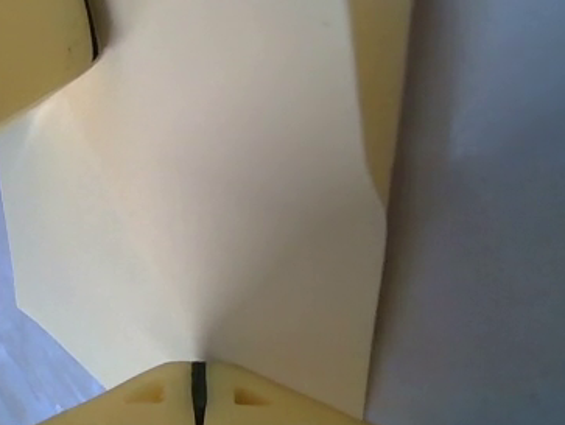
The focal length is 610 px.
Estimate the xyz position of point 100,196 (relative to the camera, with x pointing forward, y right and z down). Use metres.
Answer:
(0.101, -0.031, -0.003)

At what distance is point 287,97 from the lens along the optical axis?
65 millimetres

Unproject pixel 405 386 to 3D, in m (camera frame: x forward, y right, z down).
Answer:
(0.069, 0.013, 0.019)

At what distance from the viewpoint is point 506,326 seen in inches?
2.29

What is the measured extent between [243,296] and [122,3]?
1.67 inches

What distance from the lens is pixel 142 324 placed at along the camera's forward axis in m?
0.11

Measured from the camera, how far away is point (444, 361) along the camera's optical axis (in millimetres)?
64

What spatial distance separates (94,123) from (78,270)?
3.6 cm

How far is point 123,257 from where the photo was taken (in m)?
0.10

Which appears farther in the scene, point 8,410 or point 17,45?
point 8,410

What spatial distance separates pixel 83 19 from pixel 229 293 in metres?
0.04

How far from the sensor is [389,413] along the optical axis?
0.237 feet

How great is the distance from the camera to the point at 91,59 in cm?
8.1

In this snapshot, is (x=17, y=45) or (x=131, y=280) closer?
(x=17, y=45)

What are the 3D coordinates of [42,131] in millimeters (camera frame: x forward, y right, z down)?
(107, -44, -15)

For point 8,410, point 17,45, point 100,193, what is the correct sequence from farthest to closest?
point 8,410, point 100,193, point 17,45

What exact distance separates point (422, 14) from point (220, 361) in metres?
0.06

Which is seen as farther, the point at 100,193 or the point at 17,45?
the point at 100,193

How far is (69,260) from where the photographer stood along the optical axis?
119 mm

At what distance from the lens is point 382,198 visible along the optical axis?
0.06 meters

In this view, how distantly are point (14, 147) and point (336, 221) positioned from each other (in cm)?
8.0

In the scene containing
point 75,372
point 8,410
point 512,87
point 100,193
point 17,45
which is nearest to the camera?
point 512,87

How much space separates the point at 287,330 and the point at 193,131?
2.8cm
